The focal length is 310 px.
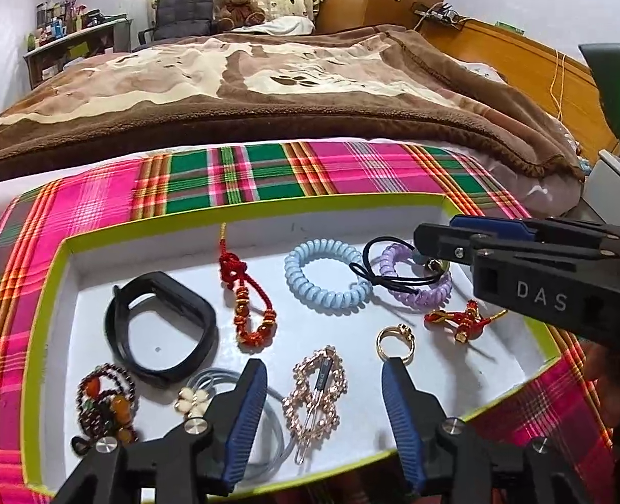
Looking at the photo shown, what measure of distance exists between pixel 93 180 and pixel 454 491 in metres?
0.33

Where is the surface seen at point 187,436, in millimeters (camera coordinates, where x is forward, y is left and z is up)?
(67, 33, -47)

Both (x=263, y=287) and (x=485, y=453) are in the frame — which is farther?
(x=263, y=287)

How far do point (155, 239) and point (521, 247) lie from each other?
0.19m

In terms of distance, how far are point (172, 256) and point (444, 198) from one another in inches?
7.87

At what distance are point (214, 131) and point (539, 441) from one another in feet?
1.48

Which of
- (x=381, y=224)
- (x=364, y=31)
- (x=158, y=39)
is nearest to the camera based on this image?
(x=381, y=224)

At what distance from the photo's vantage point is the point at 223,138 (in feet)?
1.33

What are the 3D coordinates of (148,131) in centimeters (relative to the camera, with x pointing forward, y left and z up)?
(37.0, 22.2, 17.2)

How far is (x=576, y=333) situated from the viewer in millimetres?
68

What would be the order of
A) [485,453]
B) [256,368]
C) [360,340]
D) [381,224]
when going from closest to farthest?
[485,453]
[256,368]
[360,340]
[381,224]

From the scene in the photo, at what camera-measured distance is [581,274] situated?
73 millimetres

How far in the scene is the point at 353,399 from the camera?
139 mm

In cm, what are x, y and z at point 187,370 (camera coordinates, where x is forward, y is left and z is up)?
(12.9, 5.7, -5.3)

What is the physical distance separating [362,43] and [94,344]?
1651 millimetres

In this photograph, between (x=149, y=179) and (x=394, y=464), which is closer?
(x=394, y=464)

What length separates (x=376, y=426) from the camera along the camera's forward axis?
5.11 inches

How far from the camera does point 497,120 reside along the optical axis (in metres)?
0.68

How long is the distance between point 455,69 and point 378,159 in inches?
37.34

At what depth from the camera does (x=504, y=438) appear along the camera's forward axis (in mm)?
126

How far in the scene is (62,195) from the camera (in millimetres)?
230

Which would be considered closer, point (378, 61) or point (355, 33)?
point (378, 61)

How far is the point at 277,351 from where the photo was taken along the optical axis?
15.3 centimetres
